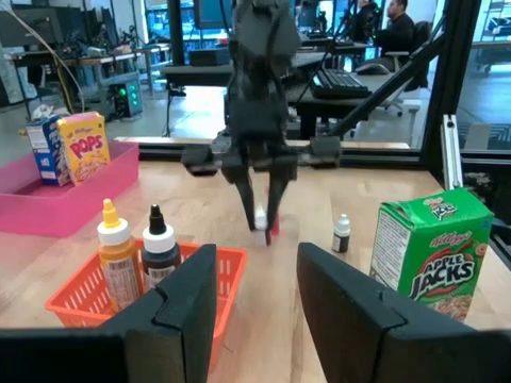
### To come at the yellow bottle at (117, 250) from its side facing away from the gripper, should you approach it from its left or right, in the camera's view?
left

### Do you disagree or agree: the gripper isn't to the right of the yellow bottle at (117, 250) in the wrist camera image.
disagree

